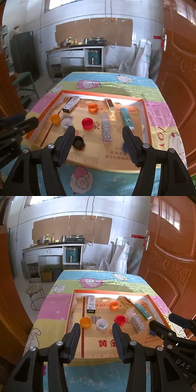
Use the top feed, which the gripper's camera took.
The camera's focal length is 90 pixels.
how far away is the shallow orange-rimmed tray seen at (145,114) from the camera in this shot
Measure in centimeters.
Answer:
24.1 cm
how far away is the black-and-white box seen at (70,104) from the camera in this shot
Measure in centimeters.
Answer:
29.1 cm
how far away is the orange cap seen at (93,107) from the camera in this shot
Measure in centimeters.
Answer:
29.6 cm
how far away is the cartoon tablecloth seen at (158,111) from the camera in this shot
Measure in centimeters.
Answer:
28.1 cm
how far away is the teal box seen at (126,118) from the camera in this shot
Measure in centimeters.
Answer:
24.1 cm
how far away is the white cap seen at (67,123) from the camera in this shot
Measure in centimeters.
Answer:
23.2 cm
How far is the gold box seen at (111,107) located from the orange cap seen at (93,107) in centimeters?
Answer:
6.0 cm
